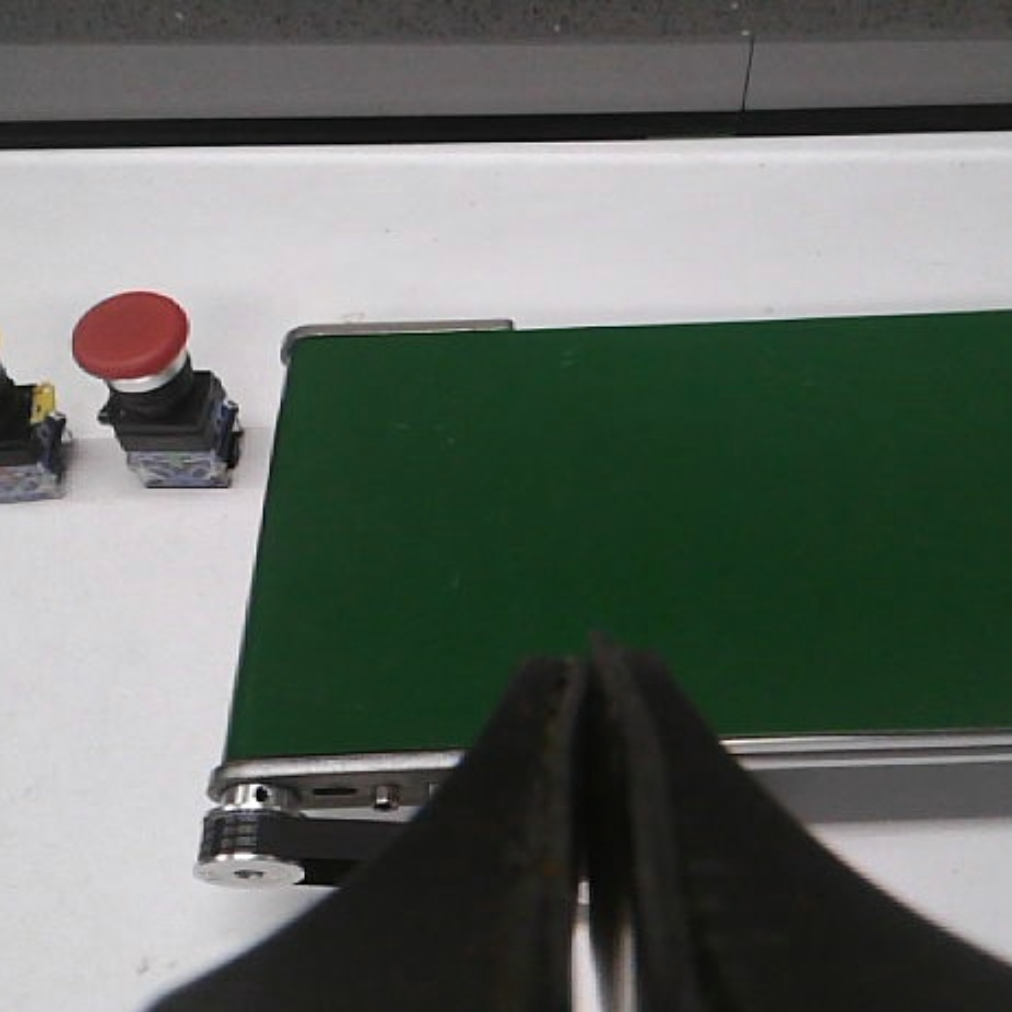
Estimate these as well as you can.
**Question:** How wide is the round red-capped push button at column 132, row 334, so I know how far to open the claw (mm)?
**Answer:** The round red-capped push button at column 132, row 334: about 37 mm.

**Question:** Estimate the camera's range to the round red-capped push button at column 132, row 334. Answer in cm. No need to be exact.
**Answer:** That's 36 cm.

